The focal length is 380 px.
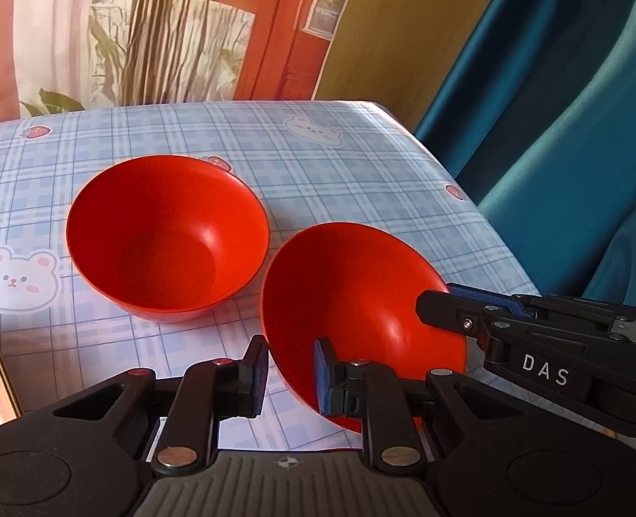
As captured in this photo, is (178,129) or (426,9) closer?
(178,129)

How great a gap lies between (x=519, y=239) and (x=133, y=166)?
0.39 m

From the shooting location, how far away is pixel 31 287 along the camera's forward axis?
17.9 cm

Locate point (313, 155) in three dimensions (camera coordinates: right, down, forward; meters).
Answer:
(-0.004, -0.098, 0.354)

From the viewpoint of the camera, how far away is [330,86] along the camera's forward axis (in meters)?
0.47

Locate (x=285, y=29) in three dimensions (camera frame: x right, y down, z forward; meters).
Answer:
(-0.033, -0.261, 0.377)

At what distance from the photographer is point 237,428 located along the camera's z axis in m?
0.18

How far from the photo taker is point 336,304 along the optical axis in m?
0.22

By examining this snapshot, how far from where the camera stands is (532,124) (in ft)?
1.22

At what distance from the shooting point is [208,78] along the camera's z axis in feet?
1.31

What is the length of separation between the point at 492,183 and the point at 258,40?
1.061ft

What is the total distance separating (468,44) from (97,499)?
0.63 meters

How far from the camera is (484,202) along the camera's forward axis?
0.43m

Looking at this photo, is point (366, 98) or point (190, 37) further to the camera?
point (366, 98)

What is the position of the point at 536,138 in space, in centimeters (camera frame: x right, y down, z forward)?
(24.5, -13.0, 35.4)

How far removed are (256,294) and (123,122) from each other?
0.21m

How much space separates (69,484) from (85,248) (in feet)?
0.52

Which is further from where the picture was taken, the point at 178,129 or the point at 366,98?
the point at 366,98

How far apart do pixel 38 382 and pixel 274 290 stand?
137 mm

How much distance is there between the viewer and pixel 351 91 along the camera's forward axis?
0.50 metres

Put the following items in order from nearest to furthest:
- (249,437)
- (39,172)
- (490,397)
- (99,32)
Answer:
1. (490,397)
2. (249,437)
3. (39,172)
4. (99,32)

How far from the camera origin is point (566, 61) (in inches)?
12.82

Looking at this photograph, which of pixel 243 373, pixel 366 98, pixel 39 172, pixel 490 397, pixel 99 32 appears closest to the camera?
pixel 490 397
